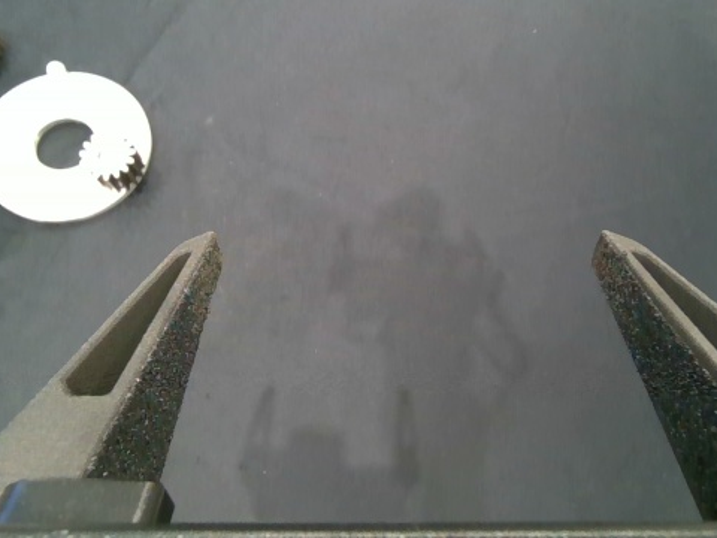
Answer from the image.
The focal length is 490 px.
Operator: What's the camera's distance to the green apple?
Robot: I can't see the green apple here.
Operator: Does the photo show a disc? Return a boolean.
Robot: true
